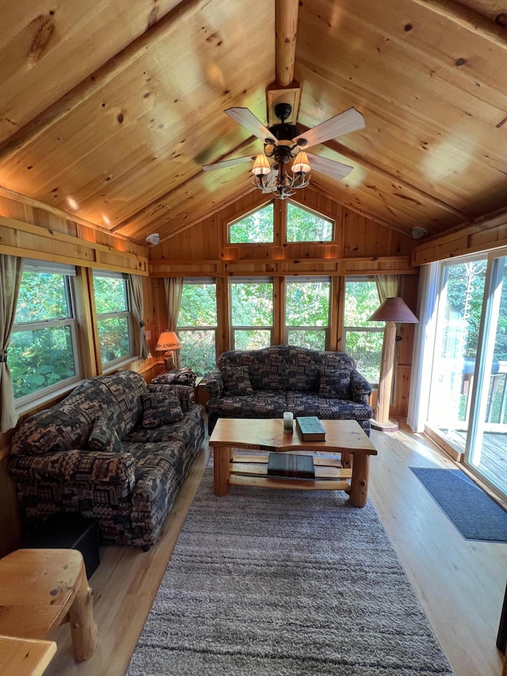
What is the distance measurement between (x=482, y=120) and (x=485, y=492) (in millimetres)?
2978

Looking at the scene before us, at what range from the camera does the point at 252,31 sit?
1786mm

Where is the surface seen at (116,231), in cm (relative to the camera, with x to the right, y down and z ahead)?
(-165, -129, 339)

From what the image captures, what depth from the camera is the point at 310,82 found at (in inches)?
88.1

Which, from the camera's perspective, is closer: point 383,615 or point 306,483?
point 383,615

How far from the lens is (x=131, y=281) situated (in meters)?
3.86

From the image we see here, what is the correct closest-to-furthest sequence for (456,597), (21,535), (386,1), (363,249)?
(386,1) < (456,597) < (21,535) < (363,249)

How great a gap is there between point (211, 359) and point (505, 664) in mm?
3985

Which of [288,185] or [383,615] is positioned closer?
[383,615]

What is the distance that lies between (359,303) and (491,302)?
172 centimetres

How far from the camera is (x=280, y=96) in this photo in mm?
2426

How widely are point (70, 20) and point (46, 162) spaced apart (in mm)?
946

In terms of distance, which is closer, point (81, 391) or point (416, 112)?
point (416, 112)

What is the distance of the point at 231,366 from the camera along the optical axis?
400 cm

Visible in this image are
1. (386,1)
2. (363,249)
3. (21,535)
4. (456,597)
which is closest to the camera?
(386,1)

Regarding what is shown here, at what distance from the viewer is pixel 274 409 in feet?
11.1

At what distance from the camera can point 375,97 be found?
198cm

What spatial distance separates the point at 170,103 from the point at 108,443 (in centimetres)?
252

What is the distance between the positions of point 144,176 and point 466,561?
397cm

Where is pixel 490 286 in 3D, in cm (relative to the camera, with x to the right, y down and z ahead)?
(222, -48, 264)

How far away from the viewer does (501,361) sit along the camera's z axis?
8.66 feet

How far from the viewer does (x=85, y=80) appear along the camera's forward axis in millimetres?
1572

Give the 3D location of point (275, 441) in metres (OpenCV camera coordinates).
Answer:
(0.18, 0.86, 2.36)
